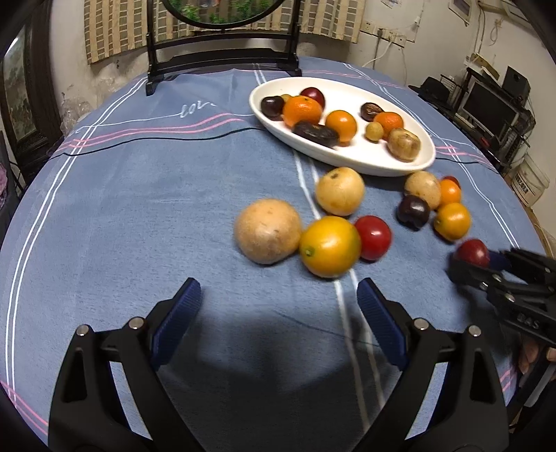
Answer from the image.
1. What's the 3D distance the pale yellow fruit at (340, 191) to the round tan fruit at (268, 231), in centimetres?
It's about 6.2 cm.
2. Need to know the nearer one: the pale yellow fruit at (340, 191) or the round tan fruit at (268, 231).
Going with the round tan fruit.
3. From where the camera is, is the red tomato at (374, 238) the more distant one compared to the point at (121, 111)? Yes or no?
No
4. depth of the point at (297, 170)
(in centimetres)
Roughly 19.6 cm from the viewpoint.
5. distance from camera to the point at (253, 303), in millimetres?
The depth is 122 mm.
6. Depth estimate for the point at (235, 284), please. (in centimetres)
Maybe 12.8 cm.
